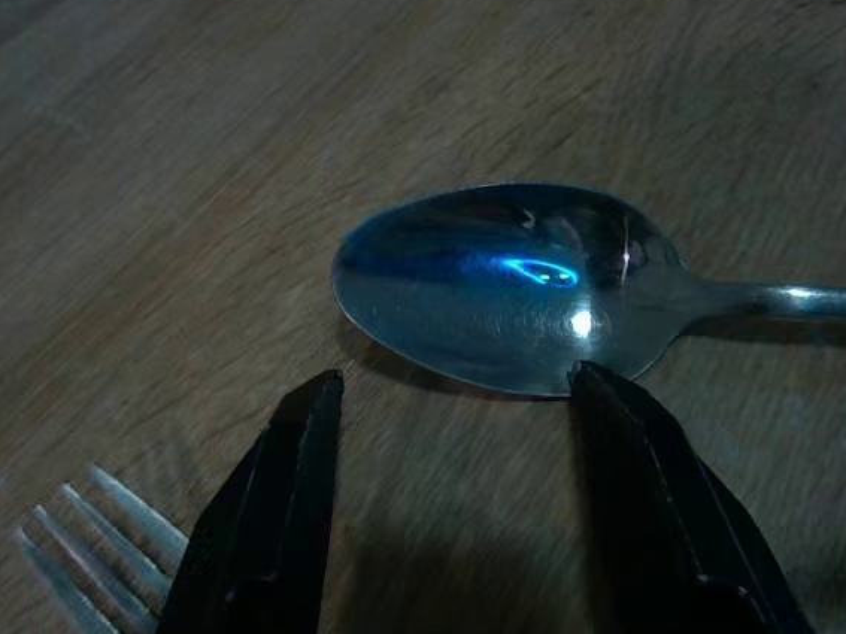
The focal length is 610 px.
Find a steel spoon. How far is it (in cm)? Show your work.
Pixel: (509, 288)
Edges: (607, 196), (607, 367)
Size in pixels = 367 - 196 = 171 px
Actual size: about 3.2 cm
Depth = focal length * actual size / size in pixels = 610 * 3.2 / 171 = 11.4 cm
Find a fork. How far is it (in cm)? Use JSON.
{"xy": [90, 552], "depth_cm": 11.8}
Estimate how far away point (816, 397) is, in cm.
10.5
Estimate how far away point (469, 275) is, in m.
0.109
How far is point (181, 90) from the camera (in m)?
0.206
